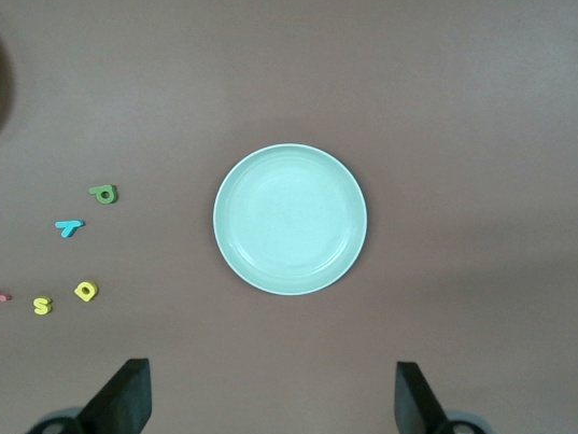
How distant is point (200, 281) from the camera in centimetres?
58.4

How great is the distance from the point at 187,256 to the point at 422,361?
0.363 metres

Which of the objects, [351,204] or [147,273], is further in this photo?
[147,273]

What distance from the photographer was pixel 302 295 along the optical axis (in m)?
0.579

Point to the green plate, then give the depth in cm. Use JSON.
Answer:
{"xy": [289, 219], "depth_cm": 55.9}

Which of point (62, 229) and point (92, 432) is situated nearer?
point (92, 432)

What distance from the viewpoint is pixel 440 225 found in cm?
55.4

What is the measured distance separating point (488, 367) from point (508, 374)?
32 mm

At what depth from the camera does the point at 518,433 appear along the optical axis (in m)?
0.594

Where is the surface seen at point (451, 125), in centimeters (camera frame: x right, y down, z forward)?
(21.1, -11.9, 53.3)

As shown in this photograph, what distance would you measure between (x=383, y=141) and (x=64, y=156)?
1.399 feet

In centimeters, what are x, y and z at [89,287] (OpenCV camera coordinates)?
(-27.7, 9.8, 58.7)

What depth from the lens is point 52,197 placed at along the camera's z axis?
57.6cm

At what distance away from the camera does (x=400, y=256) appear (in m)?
0.563

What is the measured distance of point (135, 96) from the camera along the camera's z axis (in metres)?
0.549

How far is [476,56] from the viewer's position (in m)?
0.518

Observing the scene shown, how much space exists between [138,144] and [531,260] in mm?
553

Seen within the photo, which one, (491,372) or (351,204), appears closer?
(351,204)
